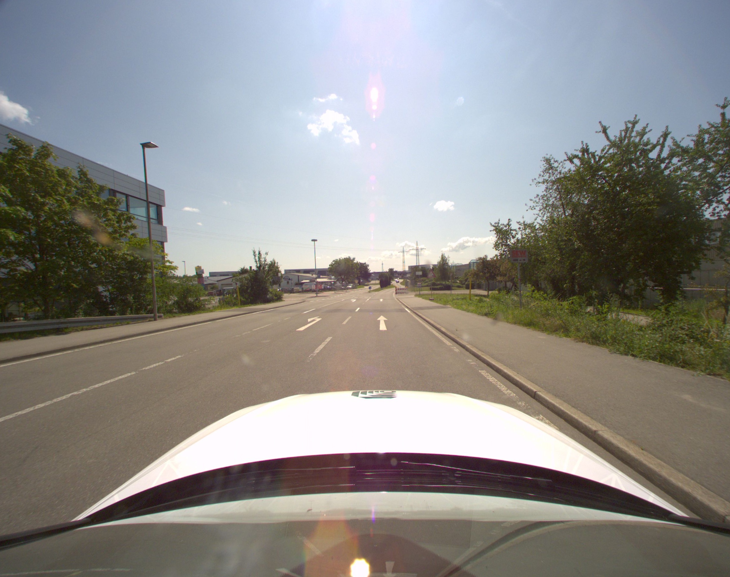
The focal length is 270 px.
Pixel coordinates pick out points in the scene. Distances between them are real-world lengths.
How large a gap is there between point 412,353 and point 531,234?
1290 cm

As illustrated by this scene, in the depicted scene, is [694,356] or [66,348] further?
[66,348]

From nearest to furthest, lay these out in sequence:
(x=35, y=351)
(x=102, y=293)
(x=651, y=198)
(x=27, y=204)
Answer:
(x=35, y=351), (x=651, y=198), (x=27, y=204), (x=102, y=293)

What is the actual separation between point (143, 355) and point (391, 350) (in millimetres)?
6039

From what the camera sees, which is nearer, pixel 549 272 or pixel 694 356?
pixel 694 356

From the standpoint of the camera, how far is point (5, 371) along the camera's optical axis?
5.41 metres

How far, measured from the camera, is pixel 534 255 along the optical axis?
548 inches

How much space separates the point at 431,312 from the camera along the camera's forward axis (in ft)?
48.2

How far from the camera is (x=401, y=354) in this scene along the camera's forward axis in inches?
243

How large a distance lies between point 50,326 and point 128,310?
3.95 meters

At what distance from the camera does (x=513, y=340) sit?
270 inches

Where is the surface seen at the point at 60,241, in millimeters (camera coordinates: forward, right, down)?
(12196, -13842, -2022)

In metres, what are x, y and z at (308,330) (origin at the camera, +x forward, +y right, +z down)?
(10.08, -2.27, 1.57)

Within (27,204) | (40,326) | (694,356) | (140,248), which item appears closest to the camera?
(694,356)

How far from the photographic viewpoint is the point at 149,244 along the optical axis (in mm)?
14376

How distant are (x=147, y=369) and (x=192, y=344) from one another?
2.35 m

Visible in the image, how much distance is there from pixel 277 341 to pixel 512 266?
46.2 feet

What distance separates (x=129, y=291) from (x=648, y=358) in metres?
18.5

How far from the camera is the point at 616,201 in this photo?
8976mm

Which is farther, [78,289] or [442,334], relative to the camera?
[78,289]

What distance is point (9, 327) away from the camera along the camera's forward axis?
8208 millimetres

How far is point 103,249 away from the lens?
39.1ft

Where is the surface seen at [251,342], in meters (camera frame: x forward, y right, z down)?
(7.82, -3.41, 1.58)
